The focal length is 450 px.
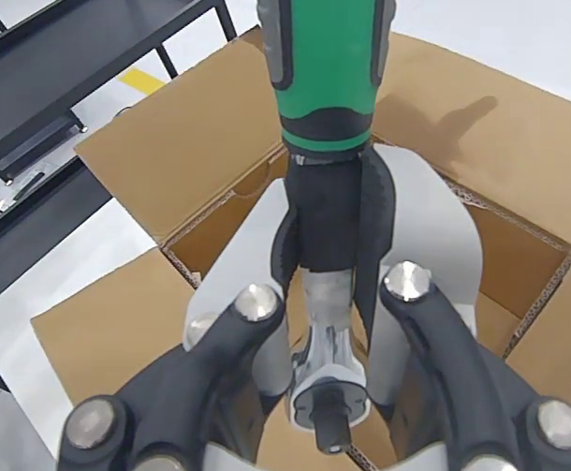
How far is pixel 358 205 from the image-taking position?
0.112 m

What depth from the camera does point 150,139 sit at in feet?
1.480

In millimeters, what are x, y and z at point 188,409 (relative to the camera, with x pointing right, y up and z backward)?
(-14, -26, -72)

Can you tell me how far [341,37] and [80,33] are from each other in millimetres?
916

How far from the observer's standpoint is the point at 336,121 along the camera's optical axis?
0.096 meters

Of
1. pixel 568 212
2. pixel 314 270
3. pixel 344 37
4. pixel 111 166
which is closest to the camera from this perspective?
pixel 344 37

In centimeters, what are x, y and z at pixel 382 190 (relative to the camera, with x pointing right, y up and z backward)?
(2.1, 0.8, -9.9)

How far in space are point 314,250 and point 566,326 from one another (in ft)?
0.772

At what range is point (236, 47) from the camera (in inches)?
18.54

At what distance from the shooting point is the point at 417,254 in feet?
0.297

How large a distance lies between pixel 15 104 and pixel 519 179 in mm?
757

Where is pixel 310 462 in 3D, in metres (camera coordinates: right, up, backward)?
(0.017, -0.149, -0.316)

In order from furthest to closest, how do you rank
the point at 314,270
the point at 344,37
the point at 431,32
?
the point at 431,32 → the point at 314,270 → the point at 344,37

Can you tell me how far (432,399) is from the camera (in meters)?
0.069

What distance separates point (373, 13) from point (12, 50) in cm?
99.2

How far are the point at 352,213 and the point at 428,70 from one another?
381 millimetres

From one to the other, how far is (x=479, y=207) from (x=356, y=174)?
12.75 inches

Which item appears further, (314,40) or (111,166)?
(111,166)

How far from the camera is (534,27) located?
1601mm

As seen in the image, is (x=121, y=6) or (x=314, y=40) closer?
(x=314, y=40)

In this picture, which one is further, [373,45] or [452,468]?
[373,45]

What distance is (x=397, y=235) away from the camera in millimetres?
92

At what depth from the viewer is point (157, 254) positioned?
1.470 feet
